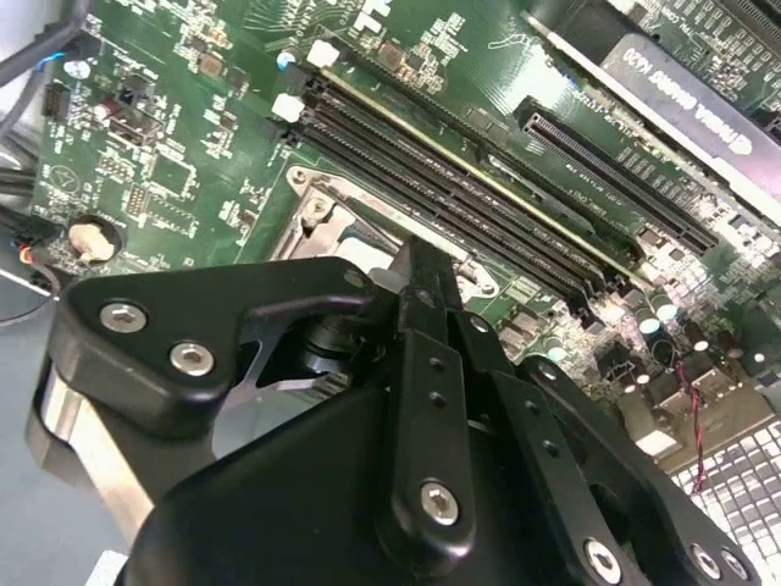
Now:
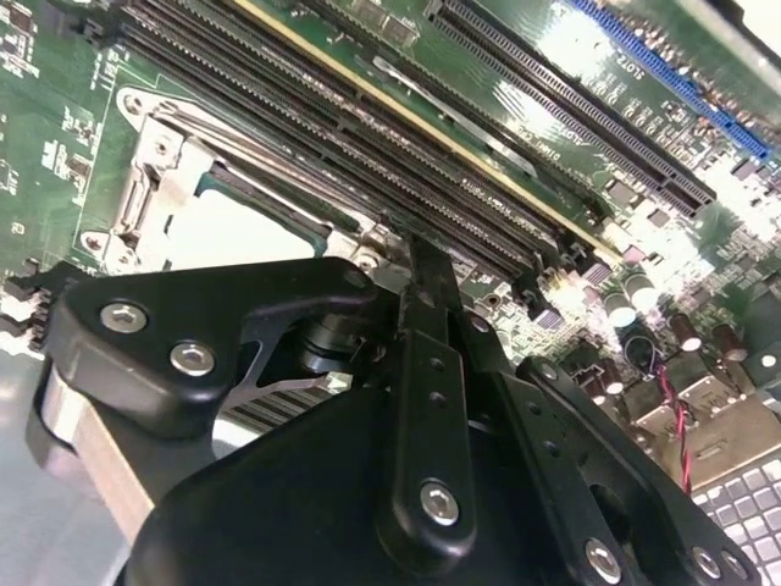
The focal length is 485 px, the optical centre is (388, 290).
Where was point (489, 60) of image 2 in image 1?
[560, 152]
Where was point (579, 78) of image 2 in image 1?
[621, 162]
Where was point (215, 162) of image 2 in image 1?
[357, 219]
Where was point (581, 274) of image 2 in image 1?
[622, 296]
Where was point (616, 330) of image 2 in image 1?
[644, 335]
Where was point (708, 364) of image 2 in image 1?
[713, 360]
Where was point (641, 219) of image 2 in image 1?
[664, 255]
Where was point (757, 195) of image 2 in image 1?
[747, 239]
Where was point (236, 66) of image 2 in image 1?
[378, 152]
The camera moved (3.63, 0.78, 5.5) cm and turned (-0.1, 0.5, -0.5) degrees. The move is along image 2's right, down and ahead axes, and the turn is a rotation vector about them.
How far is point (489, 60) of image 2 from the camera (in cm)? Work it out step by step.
In image 1: (560, 152)
Lens distortion: small
Without the rotation = (560, 152) rotated by (0.1, -0.5, 0.5) degrees = (557, 153)
Parallax in y = 153 - 60 = 93 px
Pixels from centre = 153 - 290 = -137 px
Depth = (focal length * move down - pixels from centre * move ahead) / parallax = (485 * 0.78 - (-137) * 5.5) / 93 = (378.3 - (-753.5)) / 93 = 1131.8 / 93 = 12.2 cm
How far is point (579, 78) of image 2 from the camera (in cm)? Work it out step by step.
In image 1: (621, 162)
Lens distortion: small
Without the rotation = (621, 162) rotated by (0.1, -0.5, 0.5) degrees = (617, 164)
Parallax in y = 164 - 78 = 86 px
Pixels from centre = 164 - 290 = -126 px
Depth = (focal length * move down - pixels from centre * move ahead) / parallax = (485 * 0.78 - (-126) * 5.5) / 86 = (378.3 - (-693)) / 86 = 1071.3 / 86 = 12.5 cm
